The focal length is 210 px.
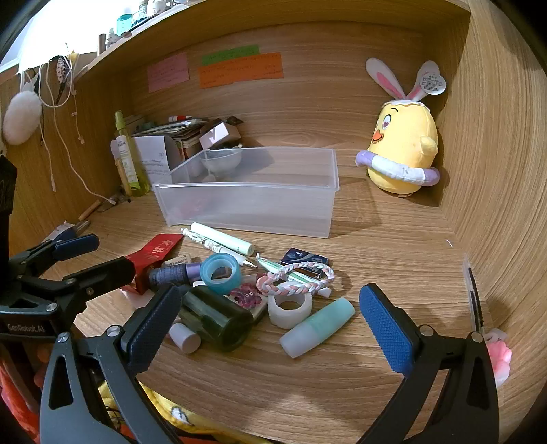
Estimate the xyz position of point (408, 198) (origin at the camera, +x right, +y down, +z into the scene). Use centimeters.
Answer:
(25.6, -5.3, 32.9)

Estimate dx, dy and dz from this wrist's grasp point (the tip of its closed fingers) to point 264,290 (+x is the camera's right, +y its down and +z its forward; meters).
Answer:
(-0.006, 0.020, 0.052)

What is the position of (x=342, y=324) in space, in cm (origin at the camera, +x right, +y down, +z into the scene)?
(6.3, 8.4, 16.2)

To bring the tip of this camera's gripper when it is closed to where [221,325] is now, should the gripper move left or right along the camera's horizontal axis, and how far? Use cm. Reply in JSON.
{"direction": "left", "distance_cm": 3.6}

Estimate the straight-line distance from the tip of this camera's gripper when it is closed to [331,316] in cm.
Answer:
7.2

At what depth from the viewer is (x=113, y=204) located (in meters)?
0.425

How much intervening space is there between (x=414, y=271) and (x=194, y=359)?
0.821 ft

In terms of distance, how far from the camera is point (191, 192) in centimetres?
26.9

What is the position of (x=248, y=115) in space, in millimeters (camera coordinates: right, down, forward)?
(-52, -263, 449)

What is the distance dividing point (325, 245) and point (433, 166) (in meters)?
0.290

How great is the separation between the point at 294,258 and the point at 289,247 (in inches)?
1.14

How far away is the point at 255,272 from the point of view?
23.2 centimetres

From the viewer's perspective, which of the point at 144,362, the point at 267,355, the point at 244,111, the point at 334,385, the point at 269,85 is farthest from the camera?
the point at 244,111

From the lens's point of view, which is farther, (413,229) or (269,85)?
(269,85)

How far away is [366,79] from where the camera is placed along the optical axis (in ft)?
1.077

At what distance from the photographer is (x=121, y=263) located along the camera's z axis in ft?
0.364

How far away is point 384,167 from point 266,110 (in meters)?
0.297

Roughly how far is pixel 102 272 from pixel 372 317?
15.5 cm

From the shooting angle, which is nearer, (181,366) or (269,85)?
(181,366)

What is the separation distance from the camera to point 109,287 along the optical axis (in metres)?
0.099

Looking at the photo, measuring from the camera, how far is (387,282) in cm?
19.8

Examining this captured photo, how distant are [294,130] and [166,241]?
35.7 cm

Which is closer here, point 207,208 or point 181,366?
point 181,366

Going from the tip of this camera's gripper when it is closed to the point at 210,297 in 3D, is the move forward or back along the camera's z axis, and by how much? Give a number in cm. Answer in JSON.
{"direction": "forward", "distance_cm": 3.3}

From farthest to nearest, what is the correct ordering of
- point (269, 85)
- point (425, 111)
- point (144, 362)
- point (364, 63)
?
point (269, 85)
point (364, 63)
point (425, 111)
point (144, 362)

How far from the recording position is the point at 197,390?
125mm

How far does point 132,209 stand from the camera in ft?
1.293
